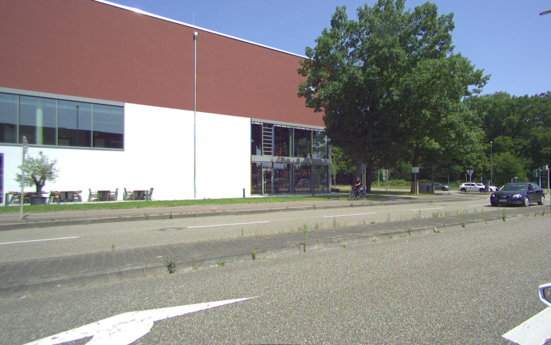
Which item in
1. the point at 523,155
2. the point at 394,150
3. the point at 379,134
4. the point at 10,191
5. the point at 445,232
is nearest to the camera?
the point at 445,232

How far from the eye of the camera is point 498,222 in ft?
29.6

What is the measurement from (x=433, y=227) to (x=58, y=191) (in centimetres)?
2282

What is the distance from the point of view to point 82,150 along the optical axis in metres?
20.3

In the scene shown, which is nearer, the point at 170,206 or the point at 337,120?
the point at 170,206

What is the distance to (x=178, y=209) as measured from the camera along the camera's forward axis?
44.0ft

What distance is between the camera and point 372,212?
13.0 m

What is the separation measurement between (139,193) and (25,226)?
1259 cm

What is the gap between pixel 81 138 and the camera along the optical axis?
105 feet

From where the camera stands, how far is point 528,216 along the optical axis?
10.2m

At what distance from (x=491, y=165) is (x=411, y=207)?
66538 millimetres

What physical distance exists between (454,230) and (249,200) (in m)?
12.1

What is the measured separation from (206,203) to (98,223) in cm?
668

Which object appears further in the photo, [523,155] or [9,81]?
[523,155]

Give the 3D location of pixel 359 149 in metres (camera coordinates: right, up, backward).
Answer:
(7.33, 2.14, -25.28)

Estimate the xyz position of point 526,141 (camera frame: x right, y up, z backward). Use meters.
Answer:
(57.95, 7.52, -65.84)

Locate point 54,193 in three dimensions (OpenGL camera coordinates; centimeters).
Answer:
(-1381, -110, -1745)

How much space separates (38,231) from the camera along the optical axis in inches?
329

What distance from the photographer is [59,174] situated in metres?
19.7

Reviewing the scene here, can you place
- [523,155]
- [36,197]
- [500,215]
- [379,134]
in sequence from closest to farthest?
1. [500,215]
2. [36,197]
3. [379,134]
4. [523,155]

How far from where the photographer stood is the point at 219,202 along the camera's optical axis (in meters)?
16.8

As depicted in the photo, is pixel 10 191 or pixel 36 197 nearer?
pixel 36 197

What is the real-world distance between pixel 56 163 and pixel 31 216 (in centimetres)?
1078
